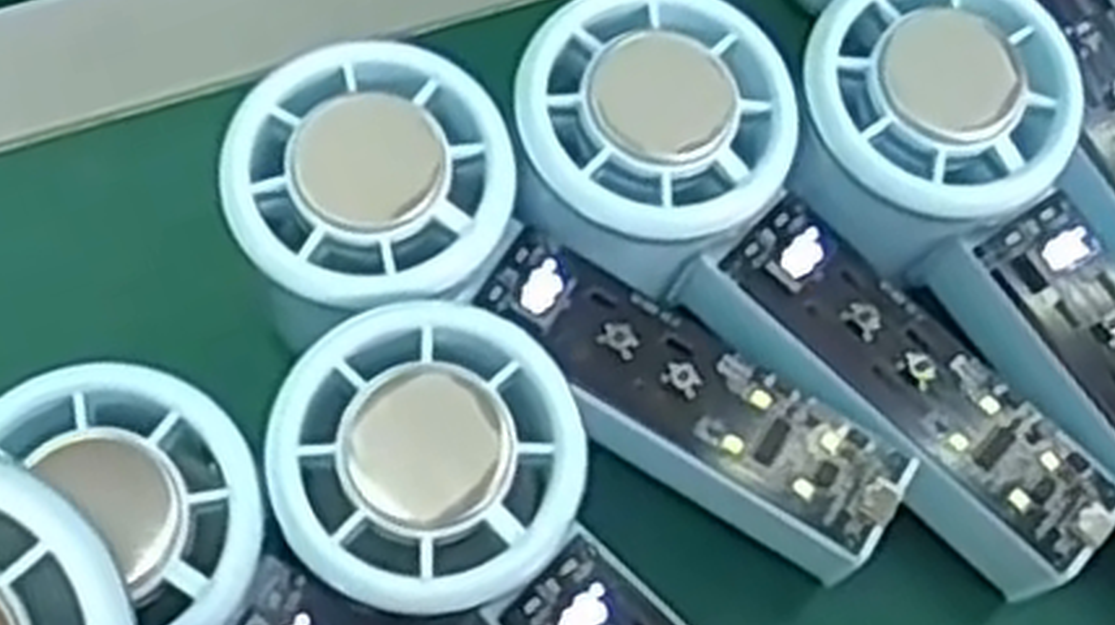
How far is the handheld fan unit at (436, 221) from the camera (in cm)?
30.4
